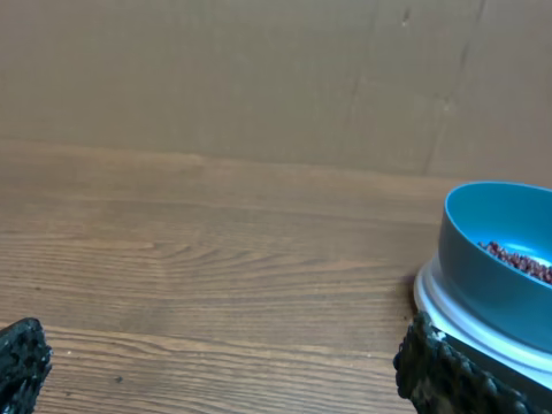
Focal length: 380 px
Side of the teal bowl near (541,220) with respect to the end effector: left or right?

Right, judging by the image.

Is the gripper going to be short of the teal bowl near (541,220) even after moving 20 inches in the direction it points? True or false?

False

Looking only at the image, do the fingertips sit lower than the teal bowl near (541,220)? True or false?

True.

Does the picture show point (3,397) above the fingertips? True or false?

False.

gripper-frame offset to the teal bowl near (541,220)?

Go 11.4 inches right, 3.6 inches down and 9.3 inches forward.

